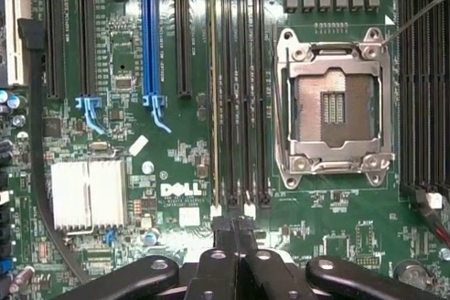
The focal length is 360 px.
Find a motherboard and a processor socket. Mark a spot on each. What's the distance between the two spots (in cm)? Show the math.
Motherboard: pixel (228, 76), depth: about 23.1 cm
Processor socket: pixel (333, 85), depth: about 23.0 cm
Difference across the image: about 6.8 cm
Depth difference = 23.1 - 23.0 = 0.1 cm
Total distance = sqrt(difference across the image^2 + depth difference^2) = sqrt(6.8^2 + 0.1^2) = 6.8 cm
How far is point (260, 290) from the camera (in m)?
0.094
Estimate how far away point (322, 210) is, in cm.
23.6
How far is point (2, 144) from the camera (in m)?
0.225
